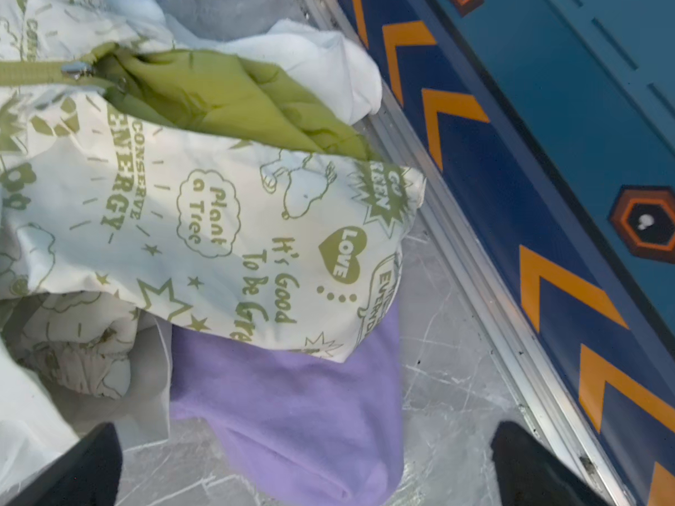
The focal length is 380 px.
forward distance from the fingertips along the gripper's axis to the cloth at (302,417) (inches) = 3.4
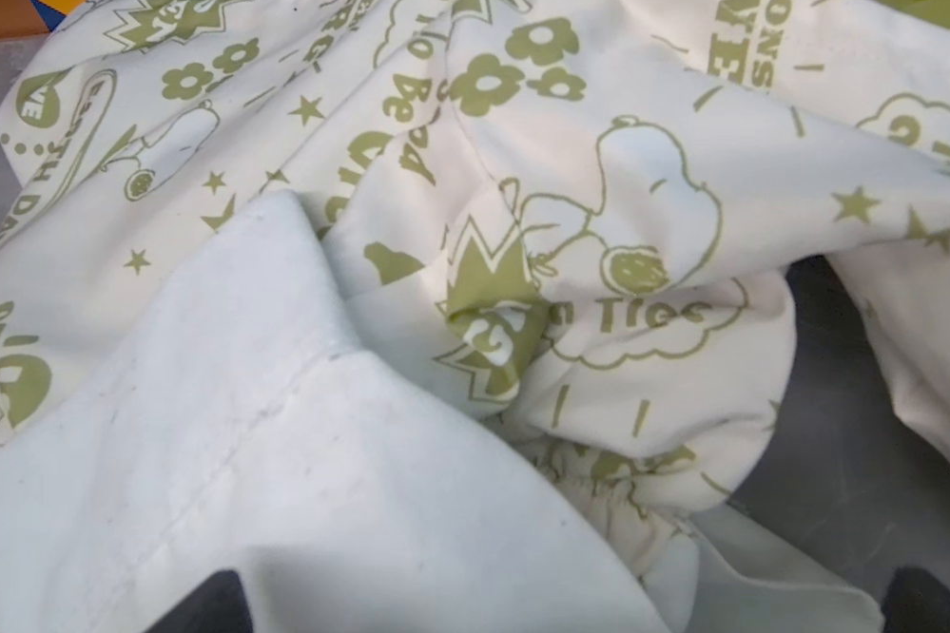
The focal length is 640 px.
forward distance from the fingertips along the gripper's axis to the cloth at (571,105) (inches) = 2.7
